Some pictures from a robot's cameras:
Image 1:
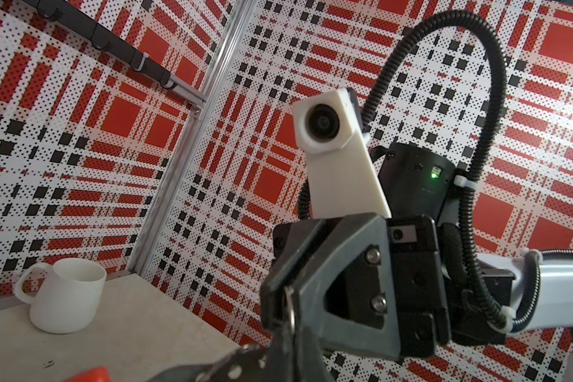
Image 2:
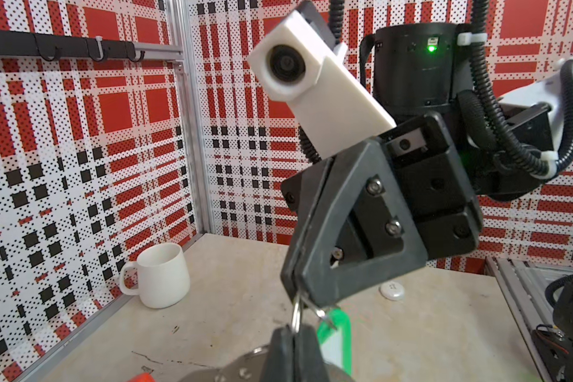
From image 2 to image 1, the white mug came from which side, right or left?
Right.
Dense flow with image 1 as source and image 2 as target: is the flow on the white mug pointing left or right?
Right.
